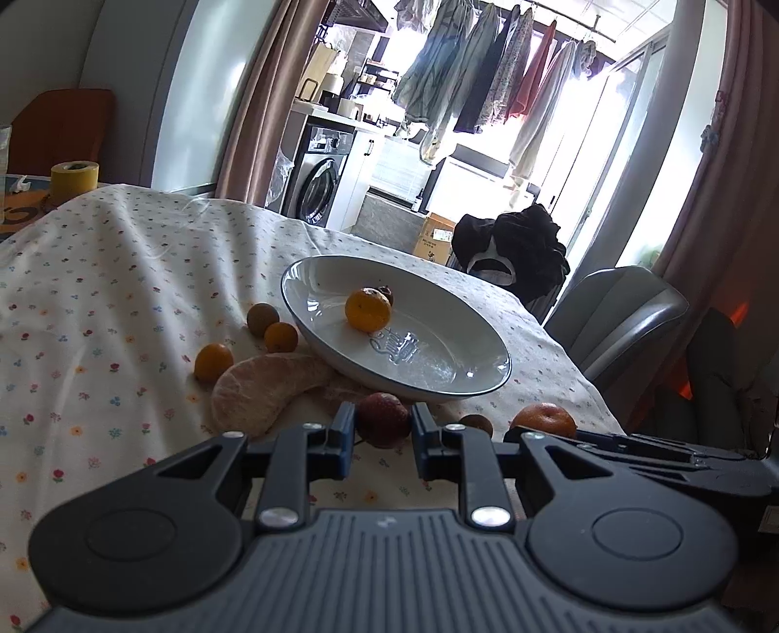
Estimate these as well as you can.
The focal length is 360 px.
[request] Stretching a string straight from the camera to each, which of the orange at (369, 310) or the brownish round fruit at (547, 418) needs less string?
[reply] The brownish round fruit.
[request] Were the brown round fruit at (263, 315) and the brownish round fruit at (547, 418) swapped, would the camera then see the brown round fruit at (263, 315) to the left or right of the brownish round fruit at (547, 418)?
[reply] Right.
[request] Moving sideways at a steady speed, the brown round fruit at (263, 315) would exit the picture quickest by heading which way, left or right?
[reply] Left.
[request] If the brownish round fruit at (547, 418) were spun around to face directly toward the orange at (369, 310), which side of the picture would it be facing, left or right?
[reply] Left.
